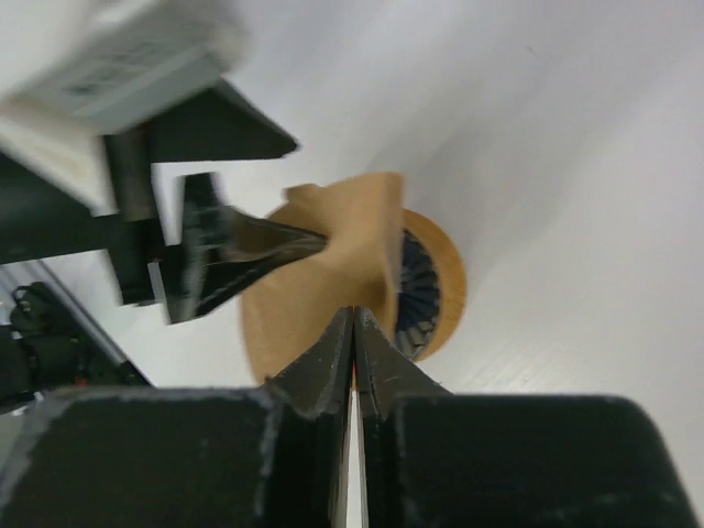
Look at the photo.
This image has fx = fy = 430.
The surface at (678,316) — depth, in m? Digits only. 0.361
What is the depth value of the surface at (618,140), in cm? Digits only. 36.8
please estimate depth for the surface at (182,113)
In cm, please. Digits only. 18.7
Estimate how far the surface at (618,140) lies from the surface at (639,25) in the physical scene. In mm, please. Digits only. 96
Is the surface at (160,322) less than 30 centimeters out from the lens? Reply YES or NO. NO
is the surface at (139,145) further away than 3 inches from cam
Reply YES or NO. YES
